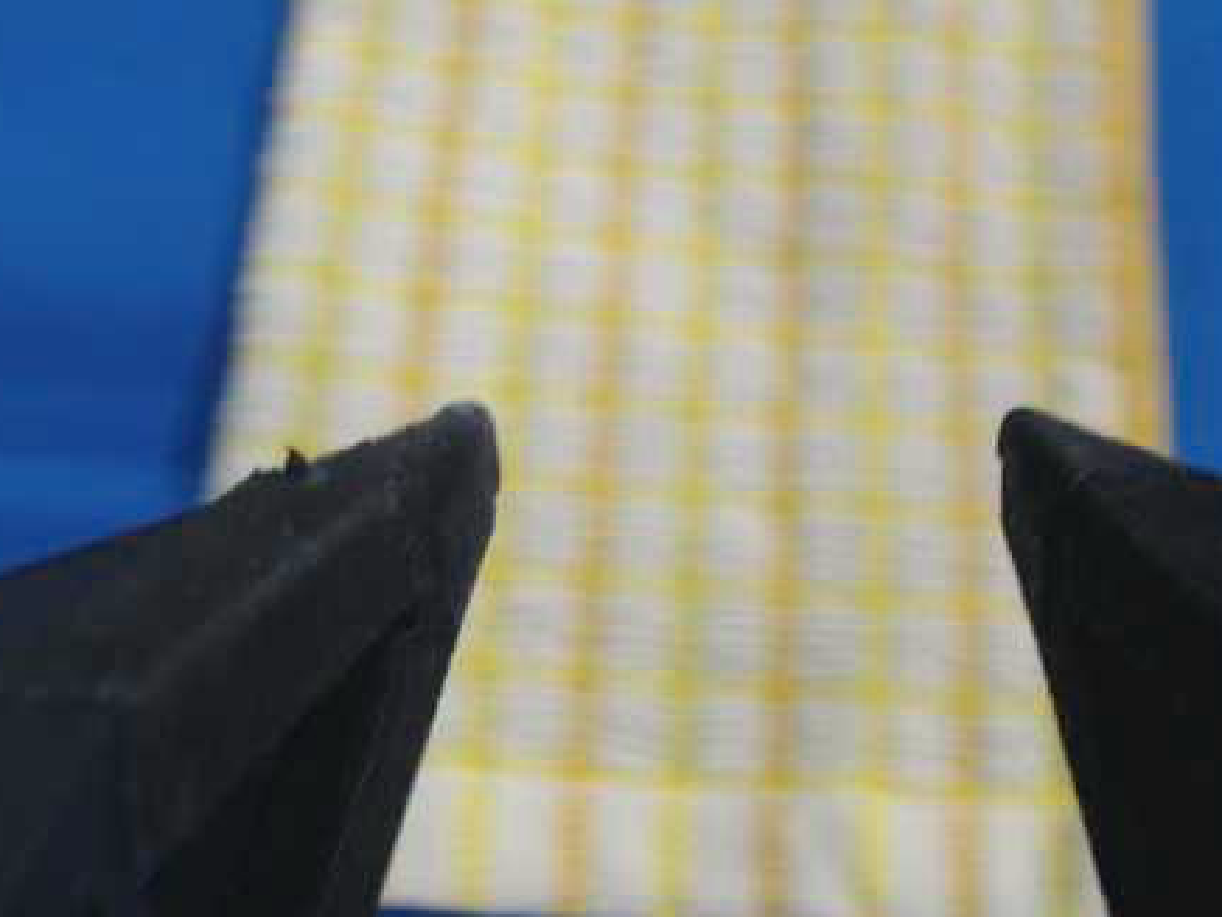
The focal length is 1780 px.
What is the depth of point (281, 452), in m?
0.247
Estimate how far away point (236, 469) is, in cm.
24.6
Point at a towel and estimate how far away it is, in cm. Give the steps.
Pixel: (713, 141)
Edge pixels: (236, 335), (1158, 335)
Size in pixels = 1158 − 236 = 922 px
Real size ≈ 13.8 cm
Distance from the camera = focal length × real size / size in pixels = 1780 × 13.8 / 922 = 26.6 cm
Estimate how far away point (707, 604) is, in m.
0.250
